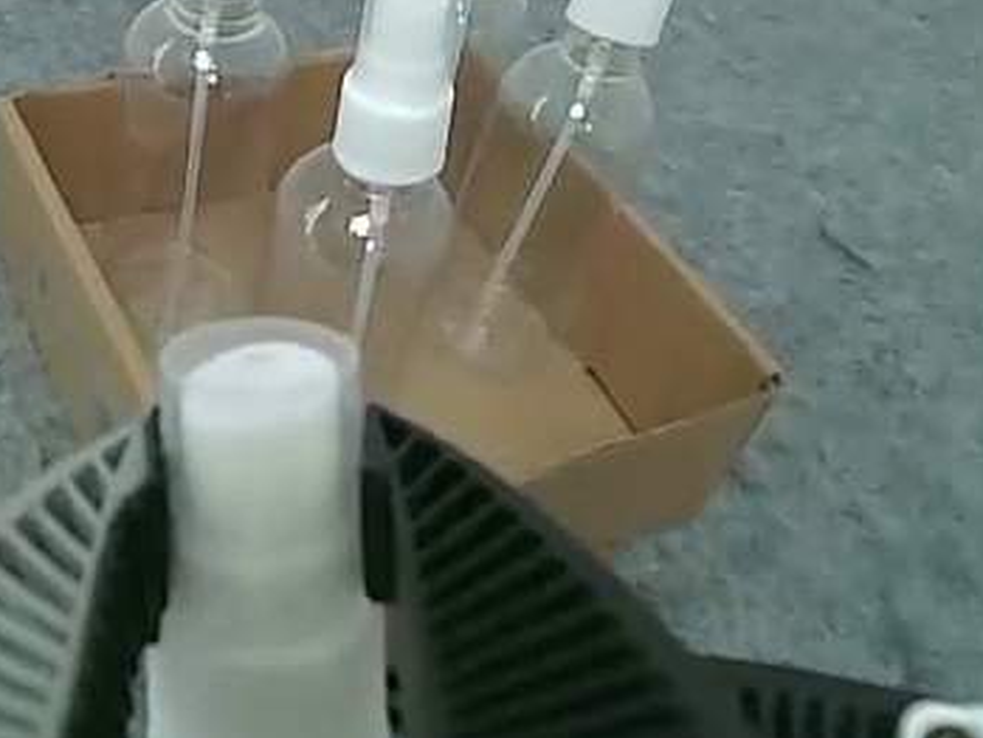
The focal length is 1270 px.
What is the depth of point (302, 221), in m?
0.260
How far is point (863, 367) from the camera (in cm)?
39.1
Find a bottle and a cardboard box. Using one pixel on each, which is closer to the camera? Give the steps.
Bottle: at (204, 52), depth ≈ 29.2 cm
Cardboard box: at (621, 361), depth ≈ 35.4 cm
Depths: 29.2 < 35.4
Closer: bottle
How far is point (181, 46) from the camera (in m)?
0.292
